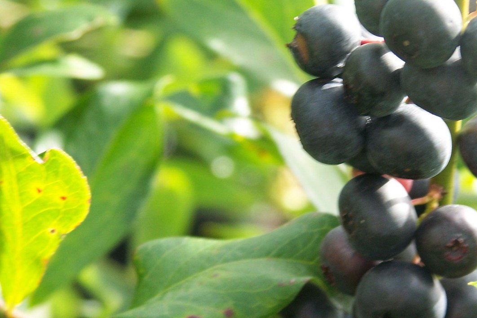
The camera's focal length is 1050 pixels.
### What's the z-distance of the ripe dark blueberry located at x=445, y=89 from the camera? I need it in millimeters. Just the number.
157

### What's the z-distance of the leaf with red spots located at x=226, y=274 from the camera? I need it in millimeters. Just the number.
186

